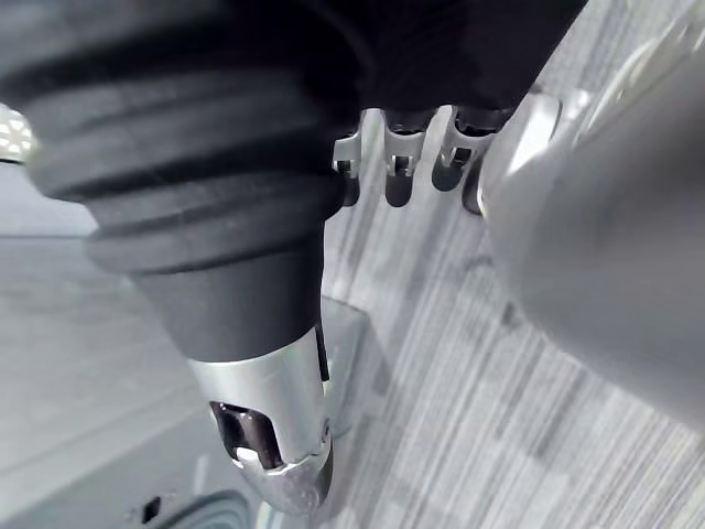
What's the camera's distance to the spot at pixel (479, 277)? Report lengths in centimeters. About 56.7 centimeters.
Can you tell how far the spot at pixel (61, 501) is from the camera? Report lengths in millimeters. About 181 millimeters.
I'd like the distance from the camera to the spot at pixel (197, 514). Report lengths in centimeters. About 27.2 centimeters.
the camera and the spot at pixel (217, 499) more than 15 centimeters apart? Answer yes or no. Yes.
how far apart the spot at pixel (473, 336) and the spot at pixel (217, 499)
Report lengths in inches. About 17.9 inches.
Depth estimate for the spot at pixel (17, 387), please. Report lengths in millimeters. About 250 millimeters.
